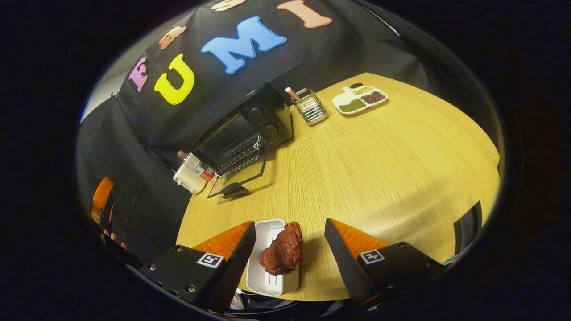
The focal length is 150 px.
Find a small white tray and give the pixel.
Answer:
[272, 281]

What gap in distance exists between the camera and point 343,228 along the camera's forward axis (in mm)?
112

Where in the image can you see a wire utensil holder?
(310, 106)

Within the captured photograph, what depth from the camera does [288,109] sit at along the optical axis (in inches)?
23.16

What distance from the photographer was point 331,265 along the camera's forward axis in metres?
0.13

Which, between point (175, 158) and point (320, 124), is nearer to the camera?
point (320, 124)

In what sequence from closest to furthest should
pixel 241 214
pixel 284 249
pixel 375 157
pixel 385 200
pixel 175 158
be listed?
pixel 284 249, pixel 385 200, pixel 375 157, pixel 241 214, pixel 175 158

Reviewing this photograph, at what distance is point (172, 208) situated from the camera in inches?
34.66

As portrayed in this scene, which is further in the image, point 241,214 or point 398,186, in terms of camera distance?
point 241,214

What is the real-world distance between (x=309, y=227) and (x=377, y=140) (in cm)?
21.6

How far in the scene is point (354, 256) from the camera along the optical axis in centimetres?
6.8

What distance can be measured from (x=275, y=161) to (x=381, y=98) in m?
0.36

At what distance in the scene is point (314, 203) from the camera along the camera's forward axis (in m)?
0.23

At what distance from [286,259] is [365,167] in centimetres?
19.4

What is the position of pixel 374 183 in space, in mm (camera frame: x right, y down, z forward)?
(132, 34, 184)

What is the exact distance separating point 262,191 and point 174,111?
81.5 centimetres

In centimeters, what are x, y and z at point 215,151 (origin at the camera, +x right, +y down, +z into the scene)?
(-27.8, -5.5, 50.6)

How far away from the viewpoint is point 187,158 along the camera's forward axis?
0.47 m

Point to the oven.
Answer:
[250, 127]

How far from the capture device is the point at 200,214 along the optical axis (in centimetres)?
46.9
